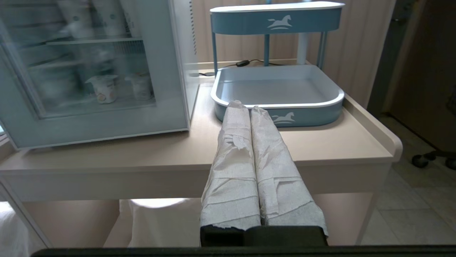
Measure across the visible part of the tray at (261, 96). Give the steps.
Actual span ≈ 32.7 cm
Edge pixels: (213, 99), (344, 93)
Span in the image = sqrt((344 - 213)^2 + (99 - 93)^2) = 131 px
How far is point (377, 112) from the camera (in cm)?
229.6
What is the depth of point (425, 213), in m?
1.392
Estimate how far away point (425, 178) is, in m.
1.595
